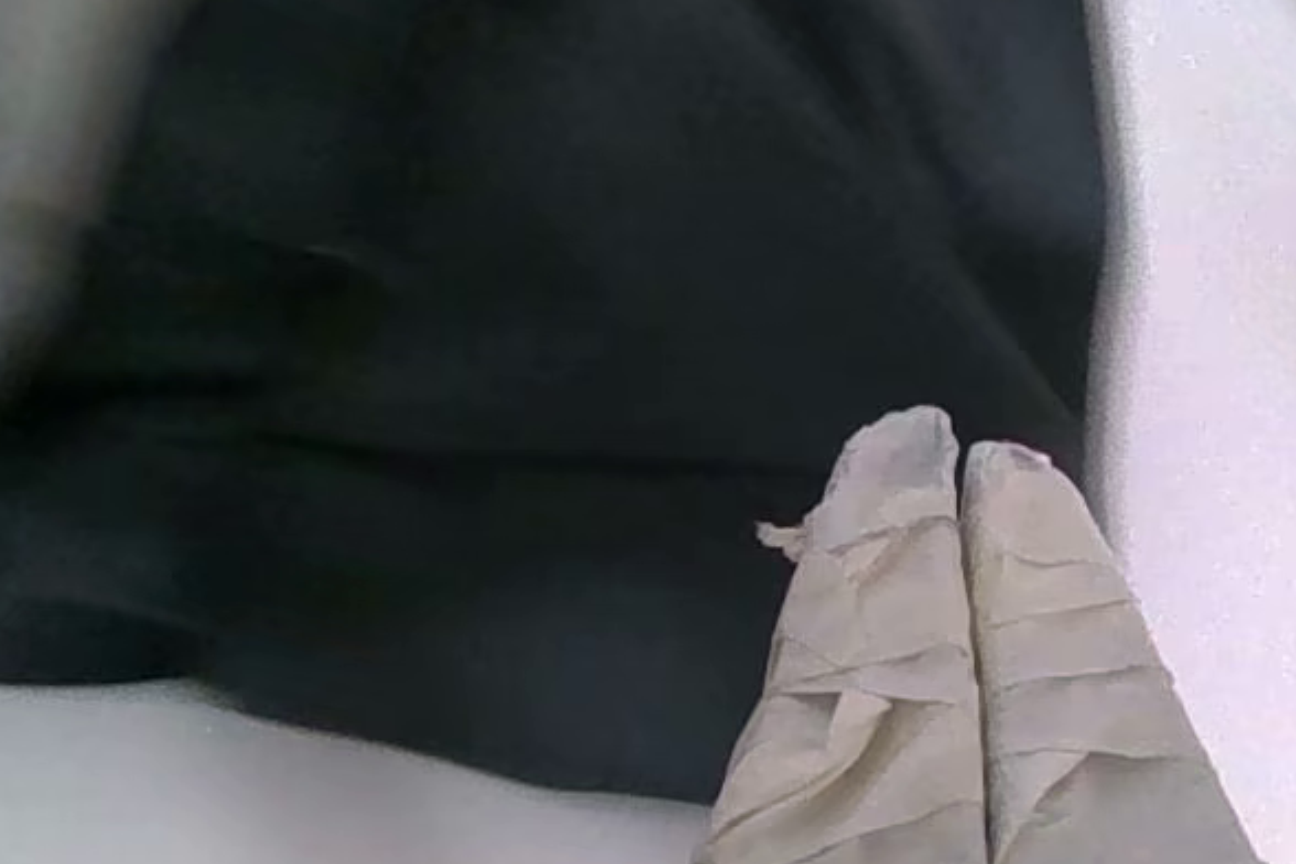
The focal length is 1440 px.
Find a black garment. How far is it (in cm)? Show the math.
Position in the image: (605, 192)
Endpoints: (110, 189), (1086, 369)
Size in pixels = sqrt((1086 - 110)^2 + (369 - 189)^2) = 992 px
True size: about 28.1 cm
Distance = focal length * true size / size in pixels = 1440 * 28.1 / 992 = 40.8 cm
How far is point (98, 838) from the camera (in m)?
0.359
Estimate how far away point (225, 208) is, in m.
0.385
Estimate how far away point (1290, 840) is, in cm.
47.0
